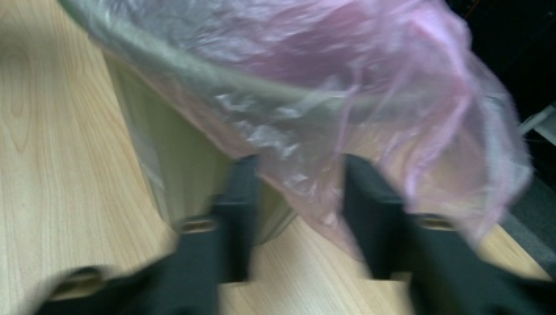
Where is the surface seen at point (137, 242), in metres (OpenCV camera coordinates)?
(-0.119, 0.072, 0.241)

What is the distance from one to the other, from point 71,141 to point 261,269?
22.7 cm

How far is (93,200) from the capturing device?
9.98 inches

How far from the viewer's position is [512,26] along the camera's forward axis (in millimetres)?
1288

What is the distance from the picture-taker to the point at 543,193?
1.543 metres

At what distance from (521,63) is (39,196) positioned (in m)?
1.698

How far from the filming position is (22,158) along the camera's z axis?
0.261 metres

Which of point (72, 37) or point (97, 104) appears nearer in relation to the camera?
point (97, 104)

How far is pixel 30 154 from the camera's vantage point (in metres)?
0.265

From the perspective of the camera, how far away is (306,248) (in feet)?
0.918

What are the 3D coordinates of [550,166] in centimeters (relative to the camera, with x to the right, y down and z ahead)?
(153.1, 4.7, 159.2)

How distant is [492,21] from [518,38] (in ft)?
0.861

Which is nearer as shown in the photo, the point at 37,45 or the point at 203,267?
the point at 203,267

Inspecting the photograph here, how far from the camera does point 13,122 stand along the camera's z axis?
0.281 m

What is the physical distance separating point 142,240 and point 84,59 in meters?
0.262

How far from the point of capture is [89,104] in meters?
0.318

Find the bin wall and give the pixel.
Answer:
(177, 163)

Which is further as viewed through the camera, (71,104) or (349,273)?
(71,104)
